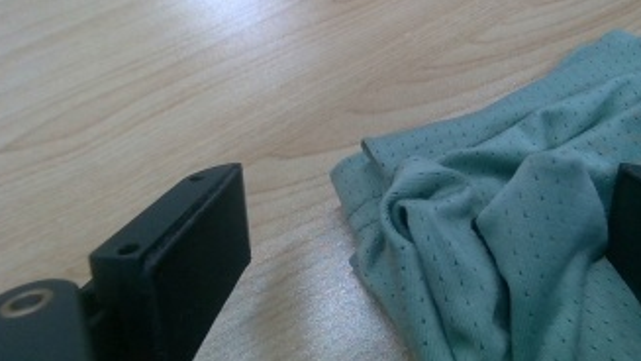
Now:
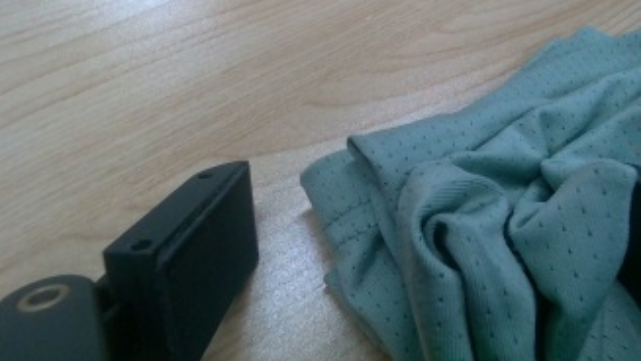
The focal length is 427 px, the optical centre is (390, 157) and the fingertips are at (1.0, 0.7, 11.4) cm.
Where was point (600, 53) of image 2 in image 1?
[621, 55]
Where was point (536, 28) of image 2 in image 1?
[571, 34]
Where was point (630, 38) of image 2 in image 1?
out of view
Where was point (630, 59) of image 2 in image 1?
out of view
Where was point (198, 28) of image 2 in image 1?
[263, 51]
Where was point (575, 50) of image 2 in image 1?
[596, 53]
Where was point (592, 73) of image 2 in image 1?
[611, 75]
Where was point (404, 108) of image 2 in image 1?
[436, 113]
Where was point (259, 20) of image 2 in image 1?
[312, 41]
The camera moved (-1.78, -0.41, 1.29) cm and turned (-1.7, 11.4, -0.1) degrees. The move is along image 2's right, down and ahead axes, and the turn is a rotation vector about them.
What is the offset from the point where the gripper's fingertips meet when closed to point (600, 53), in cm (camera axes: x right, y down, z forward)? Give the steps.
In image 1: (621, 55)
Lens distortion: small
With the camera's turn undone = (621, 55) rotated by (1.7, -11.4, 0.1) degrees = (522, 51)
Parallax in x = 522 - 600 = -78 px
Pixels from centre = 522 - 390 = 132 px
Depth = (focal length · move right - pixels from centre · move ahead) / parallax = (427 · (-1.78) - 132 · 1.29) / (-78) = (-760.06 - 170.28) / (-78) = -930.34 / (-78) = 11.9 cm
Right of the camera = (x - centre x) · depth / focal length = (600 - 390) · 11.9 / 427 = 5.9 cm
Down from the camera = (y - centre y) · depth / focal length = (53 - 157) · 11.9 / 427 = -2.9 cm
From the fingertips = (right, down, depth) - fingertips = (5.9, -2.9, 11.9) - (1.0, 0.7, 11.4) = (4.9, -3.6, 0.5) cm
Would the fingertips close on that exact spot? no
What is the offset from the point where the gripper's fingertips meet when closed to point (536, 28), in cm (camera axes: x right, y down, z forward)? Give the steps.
In image 1: (571, 34)
Lens distortion: small
With the camera's turn undone = (571, 34) rotated by (1.7, -11.4, 0.1) degrees = (479, 28)
Parallax in x = 479 - 536 = -57 px
Pixels from centre = 479 - 390 = 89 px
Depth = (focal length · move right - pixels from centre · move ahead) / parallax = (427 · (-1.78) - 89 · 1.29) / (-57) = (-760.06 - 114.81) / (-57) = -874.87 / (-57) = 15.3 cm
Right of the camera = (x - centre x) · depth / focal length = (536 - 390) · 15.3 / 427 = 5.2 cm
Down from the camera = (y - centre y) · depth / focal length = (28 - 157) · 15.3 / 427 = -4.6 cm
From the fingertips = (right, down, depth) - fingertips = (5.2, -4.6, 15.3) - (1.0, 0.7, 11.4) = (4.2, -5.3, 3.9) cm
Would the fingertips close on that exact spot? no
